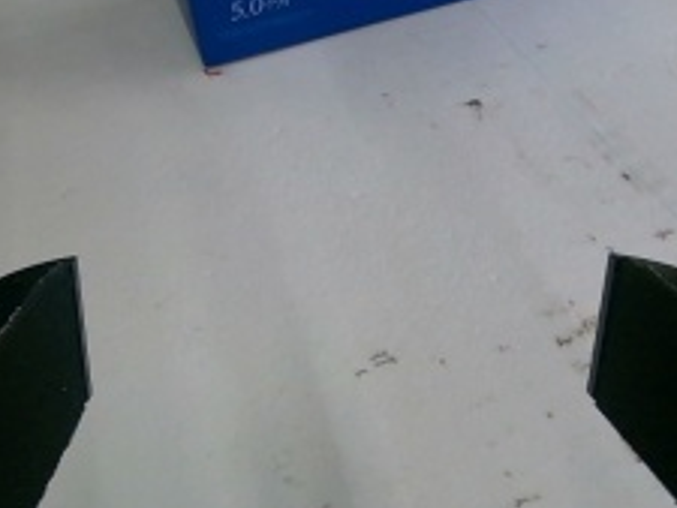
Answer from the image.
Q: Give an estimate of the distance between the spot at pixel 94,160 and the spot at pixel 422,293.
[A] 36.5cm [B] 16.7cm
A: [B] 16.7cm
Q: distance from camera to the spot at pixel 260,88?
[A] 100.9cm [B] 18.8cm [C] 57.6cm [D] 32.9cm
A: [D] 32.9cm
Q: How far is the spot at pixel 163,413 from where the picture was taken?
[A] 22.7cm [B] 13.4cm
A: [A] 22.7cm
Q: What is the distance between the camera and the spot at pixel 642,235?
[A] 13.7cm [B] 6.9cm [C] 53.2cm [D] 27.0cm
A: [D] 27.0cm
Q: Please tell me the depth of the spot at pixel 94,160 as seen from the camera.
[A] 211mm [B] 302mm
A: [B] 302mm
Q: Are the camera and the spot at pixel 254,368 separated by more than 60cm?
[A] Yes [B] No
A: [B] No
